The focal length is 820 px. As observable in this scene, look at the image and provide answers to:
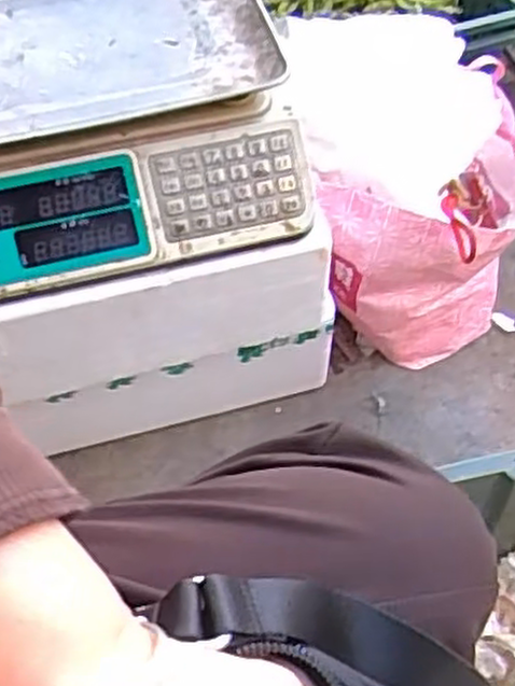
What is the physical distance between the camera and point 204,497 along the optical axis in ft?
1.252

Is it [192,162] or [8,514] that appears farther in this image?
[192,162]

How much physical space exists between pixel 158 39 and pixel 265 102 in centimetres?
11.2

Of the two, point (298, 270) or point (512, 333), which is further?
point (512, 333)

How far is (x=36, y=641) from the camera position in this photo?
0.222 meters

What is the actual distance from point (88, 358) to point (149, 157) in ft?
0.629

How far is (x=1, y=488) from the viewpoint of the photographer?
236 millimetres

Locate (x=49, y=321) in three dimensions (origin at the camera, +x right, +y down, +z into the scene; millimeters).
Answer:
(-174, -18, 683)

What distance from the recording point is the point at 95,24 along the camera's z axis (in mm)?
727

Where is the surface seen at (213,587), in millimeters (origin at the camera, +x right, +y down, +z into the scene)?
(-15, 87, 288)

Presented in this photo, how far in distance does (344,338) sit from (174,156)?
37.8 centimetres

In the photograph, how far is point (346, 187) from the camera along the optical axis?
0.823 metres

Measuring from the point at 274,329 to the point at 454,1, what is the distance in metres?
0.697

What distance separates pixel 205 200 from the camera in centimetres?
67.6

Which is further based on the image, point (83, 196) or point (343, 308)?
point (343, 308)

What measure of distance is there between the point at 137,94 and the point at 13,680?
0.541m

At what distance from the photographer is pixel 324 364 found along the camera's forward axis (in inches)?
34.37

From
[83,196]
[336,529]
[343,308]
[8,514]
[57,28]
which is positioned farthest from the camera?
[343,308]

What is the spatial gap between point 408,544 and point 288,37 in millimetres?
649

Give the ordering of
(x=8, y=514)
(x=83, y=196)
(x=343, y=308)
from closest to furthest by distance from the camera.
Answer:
(x=8, y=514), (x=83, y=196), (x=343, y=308)

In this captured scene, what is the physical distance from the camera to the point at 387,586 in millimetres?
346

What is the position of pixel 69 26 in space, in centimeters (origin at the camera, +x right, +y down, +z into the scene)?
(-16.5, -27.8, 72.5)

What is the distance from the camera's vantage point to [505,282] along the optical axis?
1.043 m
